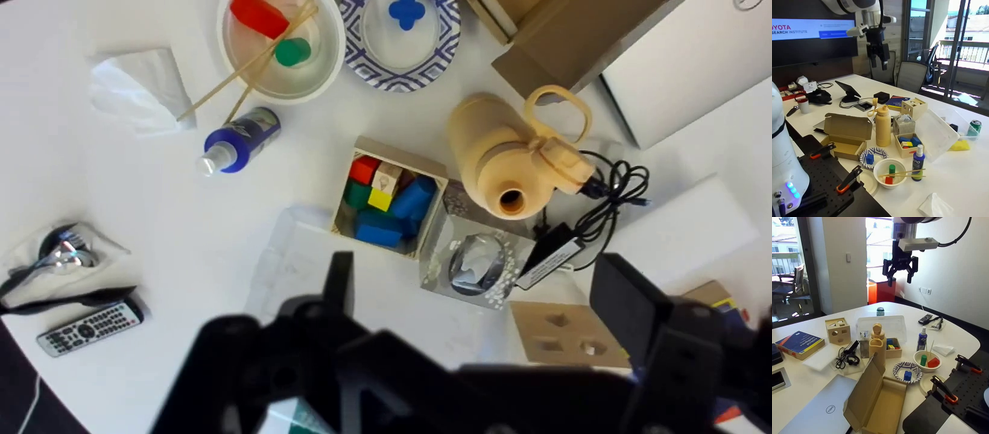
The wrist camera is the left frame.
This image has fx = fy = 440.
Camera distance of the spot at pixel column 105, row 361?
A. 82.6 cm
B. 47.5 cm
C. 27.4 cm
A

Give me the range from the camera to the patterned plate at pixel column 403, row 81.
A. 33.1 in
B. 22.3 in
B

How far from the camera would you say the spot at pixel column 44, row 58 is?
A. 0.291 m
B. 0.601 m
B

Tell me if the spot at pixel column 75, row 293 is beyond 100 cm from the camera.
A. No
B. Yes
A

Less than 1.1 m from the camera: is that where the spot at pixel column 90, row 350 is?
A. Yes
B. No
A

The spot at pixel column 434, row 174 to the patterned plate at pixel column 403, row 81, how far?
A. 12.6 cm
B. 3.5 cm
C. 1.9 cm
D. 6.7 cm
A

